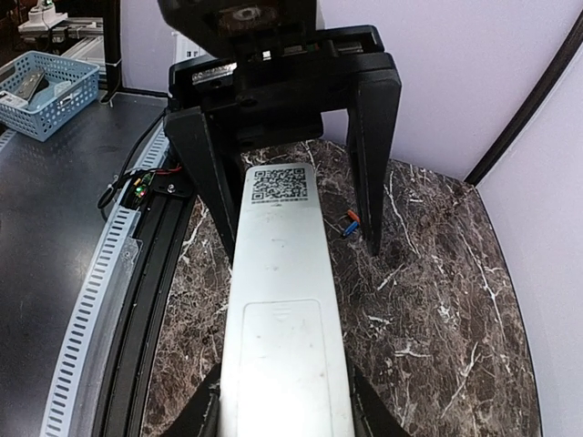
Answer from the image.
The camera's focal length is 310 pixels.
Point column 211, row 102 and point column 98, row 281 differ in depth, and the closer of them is point column 211, row 102.
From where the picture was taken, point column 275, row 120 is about 16.3 centimetres away.
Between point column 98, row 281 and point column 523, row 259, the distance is 86.0 centimetres.
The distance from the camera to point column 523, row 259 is 59.1 centimetres.
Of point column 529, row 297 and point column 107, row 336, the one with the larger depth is point column 529, row 297.
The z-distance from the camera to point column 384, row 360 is 41.7 centimetres.
